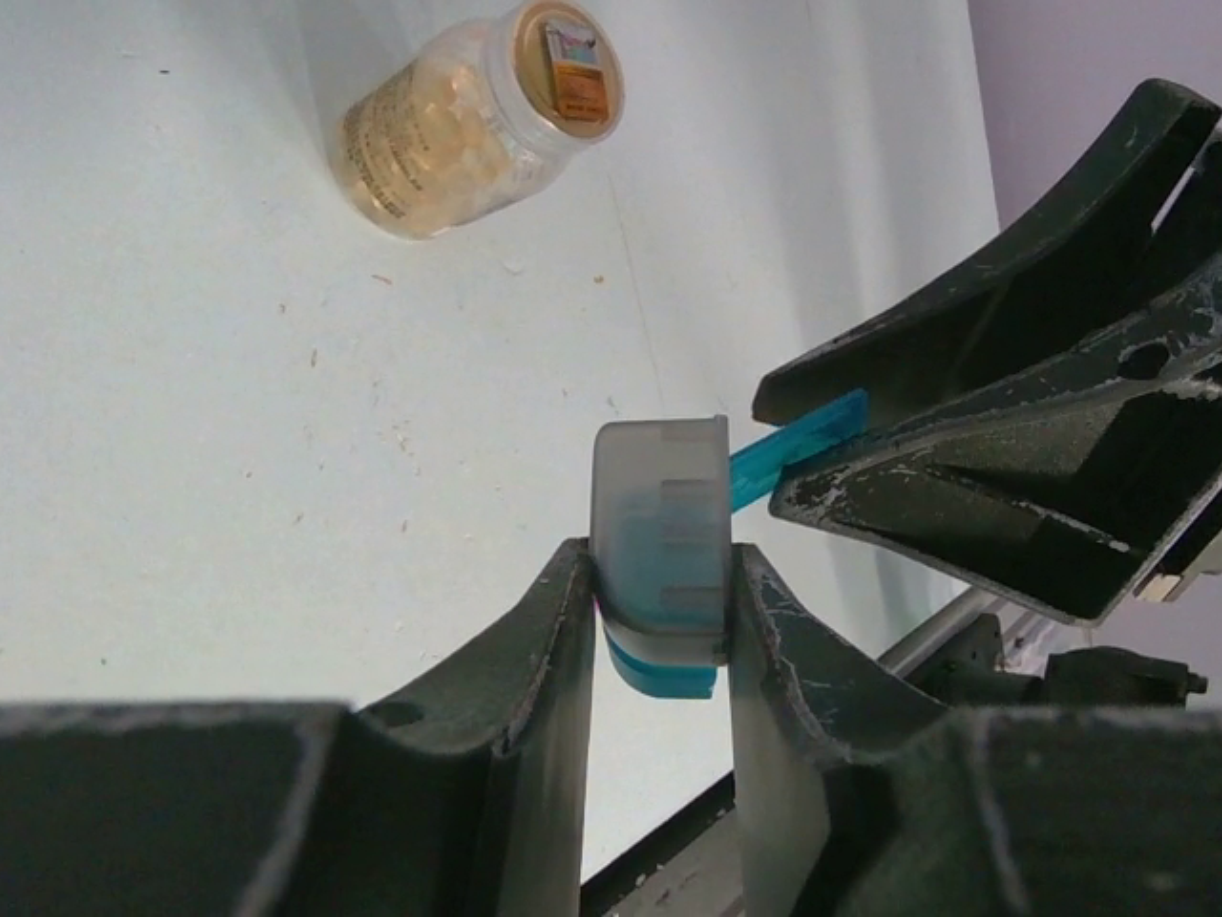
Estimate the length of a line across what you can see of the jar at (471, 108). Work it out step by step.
Real size ≈ 5.0 cm
Opposite edges: (422, 49), (540, 190)
Size in pixels = √((540 - 422)² + (190 - 49)²) = 184 px
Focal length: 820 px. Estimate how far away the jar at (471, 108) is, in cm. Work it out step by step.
Distance from the camera = focal length · real size / size in pixels = 820 · 5.0 / 184 = 22.3 cm
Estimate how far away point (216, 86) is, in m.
0.24
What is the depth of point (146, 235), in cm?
22.7
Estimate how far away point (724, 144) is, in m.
0.42
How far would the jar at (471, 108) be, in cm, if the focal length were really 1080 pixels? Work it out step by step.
Distance from the camera = focal length · real size / size in pixels = 1080 · 5.0 / 184 = 29.3 cm
